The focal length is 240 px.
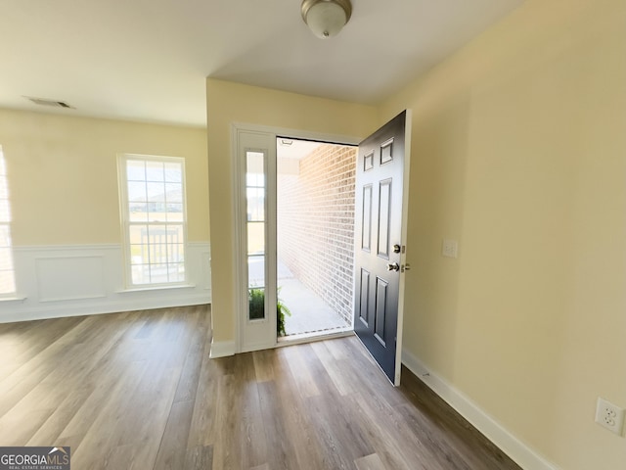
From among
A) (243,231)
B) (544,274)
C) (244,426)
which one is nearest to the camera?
(544,274)

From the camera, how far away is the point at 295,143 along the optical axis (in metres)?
3.75

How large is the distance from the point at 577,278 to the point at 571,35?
1.10 metres

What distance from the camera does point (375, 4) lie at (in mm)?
1293

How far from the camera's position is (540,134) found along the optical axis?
4.02 feet

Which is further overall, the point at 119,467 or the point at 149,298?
the point at 149,298

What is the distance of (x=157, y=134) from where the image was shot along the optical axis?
3.23 meters

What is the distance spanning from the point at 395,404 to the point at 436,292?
33.2 inches

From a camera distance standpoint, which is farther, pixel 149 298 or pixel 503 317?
pixel 149 298

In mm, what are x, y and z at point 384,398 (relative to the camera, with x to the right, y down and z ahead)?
(517, 1172, 1762)

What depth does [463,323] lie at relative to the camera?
1648mm

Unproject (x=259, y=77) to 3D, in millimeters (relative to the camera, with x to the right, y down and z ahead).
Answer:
(-441, -1300, 2027)

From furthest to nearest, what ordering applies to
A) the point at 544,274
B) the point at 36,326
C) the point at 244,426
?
the point at 36,326
the point at 244,426
the point at 544,274

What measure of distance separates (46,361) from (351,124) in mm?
3508

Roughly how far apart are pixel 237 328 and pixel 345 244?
1.58 meters

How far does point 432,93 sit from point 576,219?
4.25 ft

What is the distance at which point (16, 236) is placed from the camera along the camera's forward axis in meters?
2.88

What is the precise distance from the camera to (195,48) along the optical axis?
167 centimetres

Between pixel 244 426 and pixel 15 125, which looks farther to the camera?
pixel 15 125

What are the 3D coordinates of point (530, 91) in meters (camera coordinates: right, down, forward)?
(1.12, -0.74, 1.27)

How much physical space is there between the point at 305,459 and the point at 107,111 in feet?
12.4

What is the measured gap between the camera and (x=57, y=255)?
3.01 metres

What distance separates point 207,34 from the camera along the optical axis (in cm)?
154
